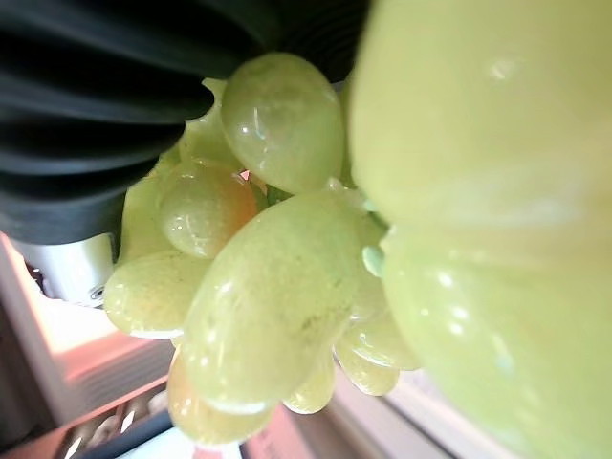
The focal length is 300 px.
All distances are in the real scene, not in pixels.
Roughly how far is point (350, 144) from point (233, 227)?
34 millimetres

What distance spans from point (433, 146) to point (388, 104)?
1.2 cm

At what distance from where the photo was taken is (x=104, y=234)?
0.221 feet

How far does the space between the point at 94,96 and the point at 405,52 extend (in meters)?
0.049

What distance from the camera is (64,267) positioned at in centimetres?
6.9

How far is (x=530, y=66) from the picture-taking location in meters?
0.039

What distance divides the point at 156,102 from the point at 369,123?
1.50 inches

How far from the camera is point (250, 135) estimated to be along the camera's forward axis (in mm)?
62

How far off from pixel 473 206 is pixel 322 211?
26 mm

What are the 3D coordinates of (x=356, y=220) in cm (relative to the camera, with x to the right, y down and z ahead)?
(1.3, -0.5, 6.0)

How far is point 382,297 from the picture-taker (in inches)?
2.49

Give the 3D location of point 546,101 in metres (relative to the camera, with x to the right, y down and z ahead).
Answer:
(0.033, -0.019, 0.039)

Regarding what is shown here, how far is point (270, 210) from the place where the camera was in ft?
0.208

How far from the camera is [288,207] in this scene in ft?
0.207

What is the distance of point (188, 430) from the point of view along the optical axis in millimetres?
68

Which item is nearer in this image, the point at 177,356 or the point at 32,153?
the point at 32,153

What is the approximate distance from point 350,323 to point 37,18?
0.072 meters

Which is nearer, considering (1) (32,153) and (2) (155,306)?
(1) (32,153)

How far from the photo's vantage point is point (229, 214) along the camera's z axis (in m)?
0.073

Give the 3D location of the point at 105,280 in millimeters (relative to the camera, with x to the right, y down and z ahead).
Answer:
(-47, 9, 77)

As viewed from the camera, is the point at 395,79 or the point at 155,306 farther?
the point at 155,306
